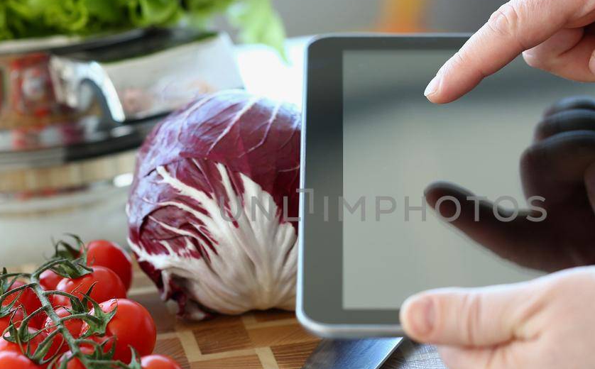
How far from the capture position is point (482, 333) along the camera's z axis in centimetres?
58

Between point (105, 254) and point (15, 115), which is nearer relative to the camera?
point (105, 254)

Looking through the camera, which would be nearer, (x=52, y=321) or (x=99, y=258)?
(x=52, y=321)

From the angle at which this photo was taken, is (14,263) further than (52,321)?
Yes

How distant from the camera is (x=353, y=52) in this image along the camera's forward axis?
2.89 ft

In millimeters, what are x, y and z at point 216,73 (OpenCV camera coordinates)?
(-91, -124, 1192)

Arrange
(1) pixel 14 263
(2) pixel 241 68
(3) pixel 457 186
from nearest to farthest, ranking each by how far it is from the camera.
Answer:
(3) pixel 457 186 → (1) pixel 14 263 → (2) pixel 241 68

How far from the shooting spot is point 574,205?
76 centimetres

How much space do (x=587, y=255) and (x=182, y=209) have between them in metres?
0.33

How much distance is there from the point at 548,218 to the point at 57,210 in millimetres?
617

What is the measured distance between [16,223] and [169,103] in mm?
207

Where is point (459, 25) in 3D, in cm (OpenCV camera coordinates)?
(57, -55, 364)

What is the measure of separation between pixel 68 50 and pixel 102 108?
0.24ft

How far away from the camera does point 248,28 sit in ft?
4.60

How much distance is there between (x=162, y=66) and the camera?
3.85 feet

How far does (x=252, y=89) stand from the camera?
1.53 meters

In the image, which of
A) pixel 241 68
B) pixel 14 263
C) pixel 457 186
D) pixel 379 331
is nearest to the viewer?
pixel 379 331

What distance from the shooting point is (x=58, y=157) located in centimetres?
119

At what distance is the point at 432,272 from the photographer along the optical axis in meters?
0.72

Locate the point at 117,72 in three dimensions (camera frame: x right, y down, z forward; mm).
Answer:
(-193, -120, 1151)

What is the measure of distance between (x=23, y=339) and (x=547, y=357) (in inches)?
14.4

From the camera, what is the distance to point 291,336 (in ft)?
2.80

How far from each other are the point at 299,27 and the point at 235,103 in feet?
8.61
